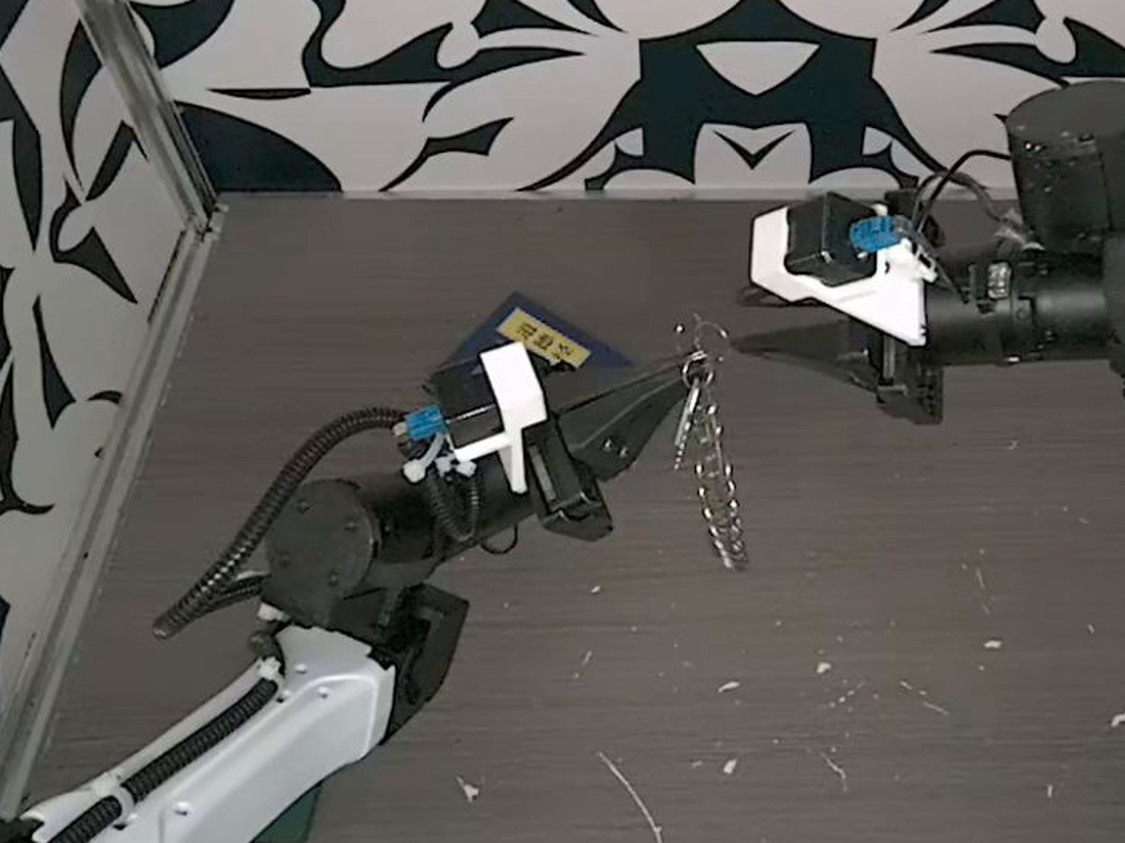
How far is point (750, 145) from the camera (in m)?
1.22
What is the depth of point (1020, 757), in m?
0.87
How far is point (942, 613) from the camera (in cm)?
94.0
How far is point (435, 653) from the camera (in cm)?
62.4
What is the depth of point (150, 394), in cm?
112.5
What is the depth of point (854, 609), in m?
0.95
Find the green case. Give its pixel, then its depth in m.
(290, 829), 0.826 m
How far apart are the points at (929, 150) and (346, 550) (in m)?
0.85
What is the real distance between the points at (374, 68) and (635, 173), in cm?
28.2
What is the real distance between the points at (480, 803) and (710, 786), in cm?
16.7
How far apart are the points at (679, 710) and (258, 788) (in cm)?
42.8
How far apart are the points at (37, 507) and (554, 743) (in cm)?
49.9
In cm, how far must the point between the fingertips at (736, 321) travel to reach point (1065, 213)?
18.6
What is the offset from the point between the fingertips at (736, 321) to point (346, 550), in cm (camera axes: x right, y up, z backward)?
-18.3, -10.6, 5.7
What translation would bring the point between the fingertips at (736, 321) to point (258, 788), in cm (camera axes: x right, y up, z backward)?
-21.5, -20.7, 8.2
